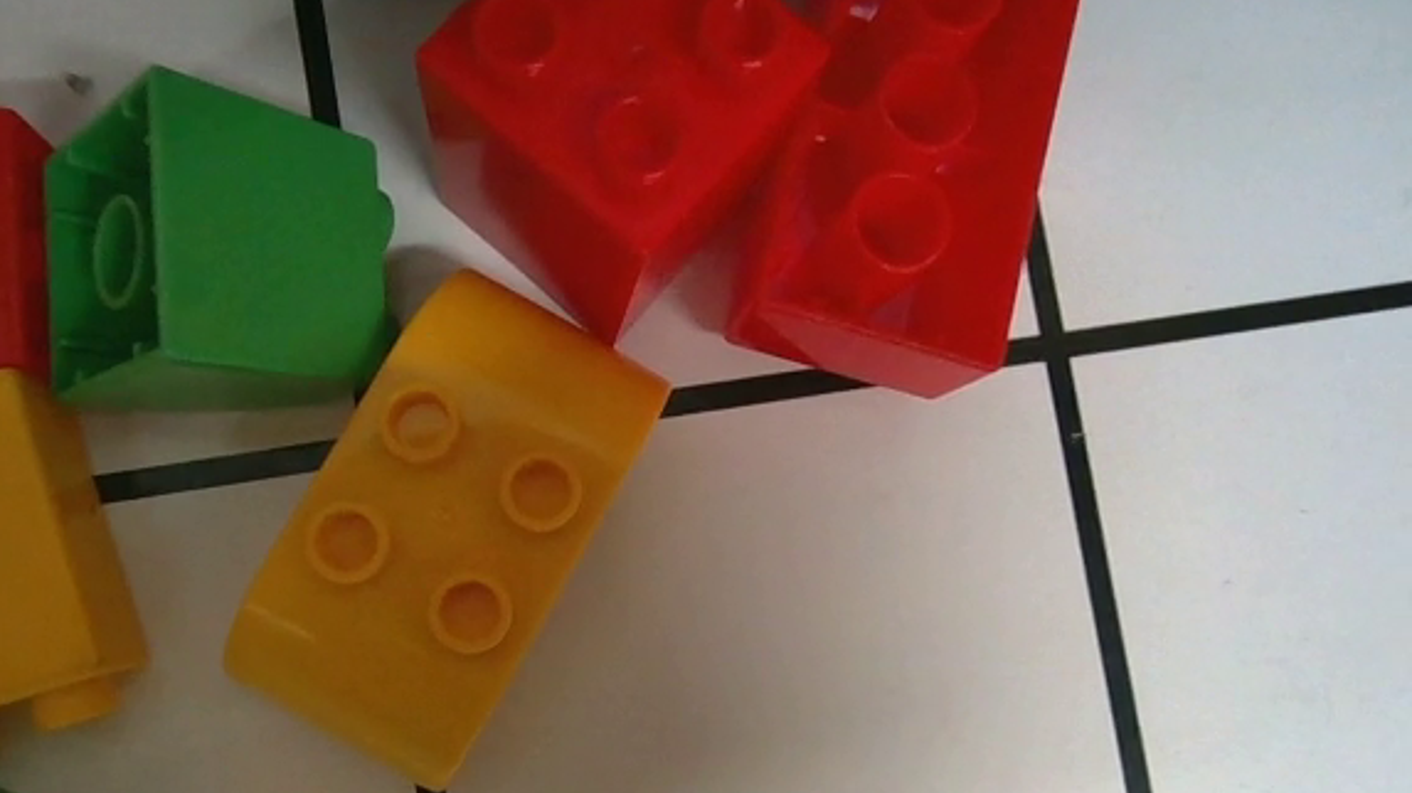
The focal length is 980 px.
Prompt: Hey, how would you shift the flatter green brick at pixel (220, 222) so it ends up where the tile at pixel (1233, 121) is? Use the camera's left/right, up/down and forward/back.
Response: 139 mm to the right; 29 mm up; 42 mm forward

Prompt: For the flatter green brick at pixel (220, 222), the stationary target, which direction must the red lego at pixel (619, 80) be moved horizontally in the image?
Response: Left

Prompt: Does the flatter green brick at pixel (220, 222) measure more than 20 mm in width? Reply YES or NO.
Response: YES

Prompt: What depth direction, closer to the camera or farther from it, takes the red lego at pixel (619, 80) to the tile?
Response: Farther

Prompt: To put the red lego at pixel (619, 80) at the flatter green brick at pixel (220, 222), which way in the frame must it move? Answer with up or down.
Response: Down

